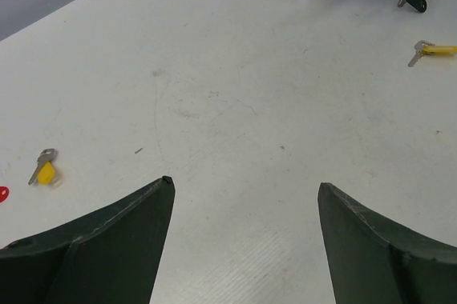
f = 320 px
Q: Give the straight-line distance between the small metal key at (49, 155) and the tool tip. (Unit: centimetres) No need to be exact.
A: around 37 centimetres
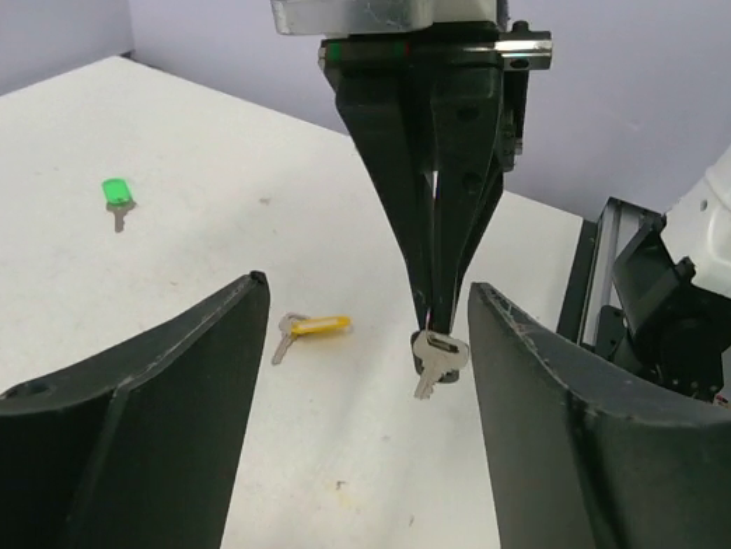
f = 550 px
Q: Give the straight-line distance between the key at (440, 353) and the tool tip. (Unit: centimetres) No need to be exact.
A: around 8 centimetres
